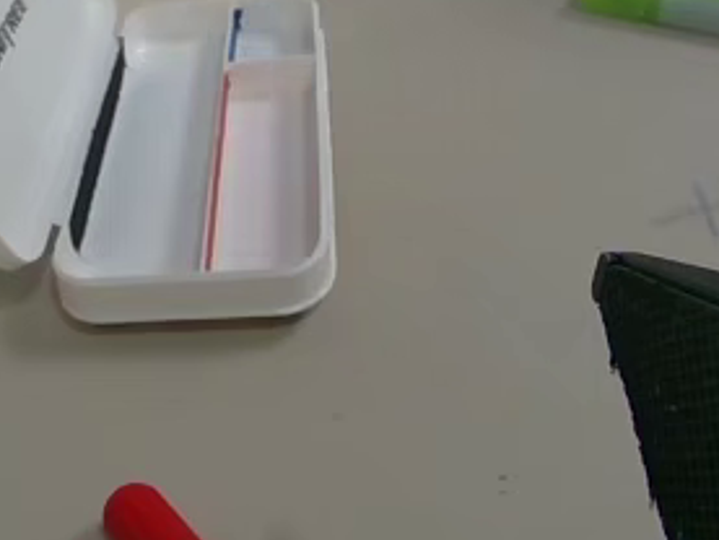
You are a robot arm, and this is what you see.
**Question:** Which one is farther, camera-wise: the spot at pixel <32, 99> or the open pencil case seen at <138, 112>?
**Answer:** The open pencil case seen at <138, 112>

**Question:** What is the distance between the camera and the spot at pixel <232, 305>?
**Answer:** Roughly 10.6 inches

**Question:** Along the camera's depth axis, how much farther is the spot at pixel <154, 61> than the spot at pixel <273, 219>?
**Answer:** Roughly 3.3 inches

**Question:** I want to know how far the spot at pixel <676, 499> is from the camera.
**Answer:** Roughly 3.7 inches

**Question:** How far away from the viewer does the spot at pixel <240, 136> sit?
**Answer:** Roughly 13.7 inches

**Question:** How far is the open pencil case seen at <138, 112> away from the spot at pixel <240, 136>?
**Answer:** Roughly 1.6 inches

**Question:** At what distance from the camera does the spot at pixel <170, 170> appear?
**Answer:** Roughly 13.0 inches

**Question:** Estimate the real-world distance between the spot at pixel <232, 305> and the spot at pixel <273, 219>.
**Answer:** Roughly 1.9 inches

